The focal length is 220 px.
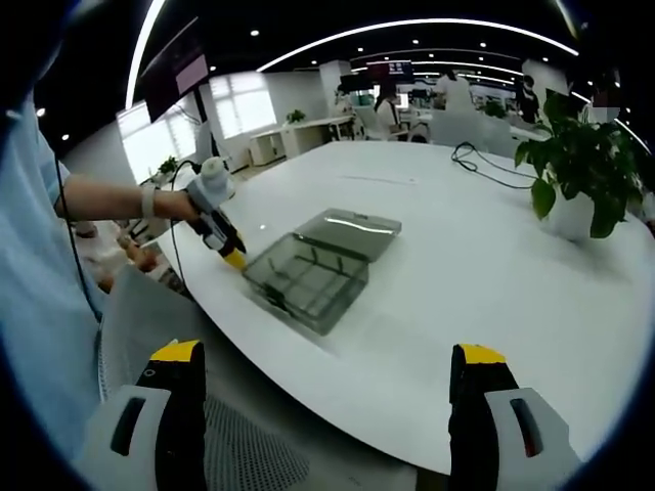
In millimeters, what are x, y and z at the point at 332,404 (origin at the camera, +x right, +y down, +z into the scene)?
(4, 159, 183)

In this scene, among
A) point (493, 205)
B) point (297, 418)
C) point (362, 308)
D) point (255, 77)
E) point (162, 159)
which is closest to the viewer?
point (297, 418)

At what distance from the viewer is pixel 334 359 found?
0.23 meters

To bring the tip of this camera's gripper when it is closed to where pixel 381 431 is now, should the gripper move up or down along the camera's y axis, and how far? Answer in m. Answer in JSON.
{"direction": "down", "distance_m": 0.111}

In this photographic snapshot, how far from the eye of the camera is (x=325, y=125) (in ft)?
12.41

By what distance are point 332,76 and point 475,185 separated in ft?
18.72

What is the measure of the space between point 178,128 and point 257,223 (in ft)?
15.44

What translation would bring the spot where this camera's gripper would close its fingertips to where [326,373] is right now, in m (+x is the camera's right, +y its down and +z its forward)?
(-0.006, 0.075, 0.088)

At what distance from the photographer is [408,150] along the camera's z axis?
0.87m

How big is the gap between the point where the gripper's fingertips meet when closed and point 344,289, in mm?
129

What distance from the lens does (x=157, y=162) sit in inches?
123.27

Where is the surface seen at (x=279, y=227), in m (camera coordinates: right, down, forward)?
(-0.113, -0.054, 0.492)

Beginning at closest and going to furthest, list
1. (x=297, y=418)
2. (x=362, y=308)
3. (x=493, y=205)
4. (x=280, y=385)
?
(x=297, y=418) < (x=280, y=385) < (x=362, y=308) < (x=493, y=205)

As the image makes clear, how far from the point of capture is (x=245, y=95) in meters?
3.93

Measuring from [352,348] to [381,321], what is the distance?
0.05 meters

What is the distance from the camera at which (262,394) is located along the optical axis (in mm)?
206

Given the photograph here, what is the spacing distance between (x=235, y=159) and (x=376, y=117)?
12.493 feet

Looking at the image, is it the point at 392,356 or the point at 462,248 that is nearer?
the point at 392,356

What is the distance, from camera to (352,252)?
304 millimetres

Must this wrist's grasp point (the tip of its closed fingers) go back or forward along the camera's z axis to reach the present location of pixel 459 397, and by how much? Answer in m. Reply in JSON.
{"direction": "back", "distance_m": 0.066}

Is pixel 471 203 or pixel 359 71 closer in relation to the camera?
pixel 471 203

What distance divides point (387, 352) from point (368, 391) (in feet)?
0.17

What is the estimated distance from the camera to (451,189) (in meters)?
0.50

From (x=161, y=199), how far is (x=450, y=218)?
1.756ft

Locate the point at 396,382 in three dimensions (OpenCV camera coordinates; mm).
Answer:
(71, 138, 190)

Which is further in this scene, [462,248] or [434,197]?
[434,197]

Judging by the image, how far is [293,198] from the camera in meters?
0.62
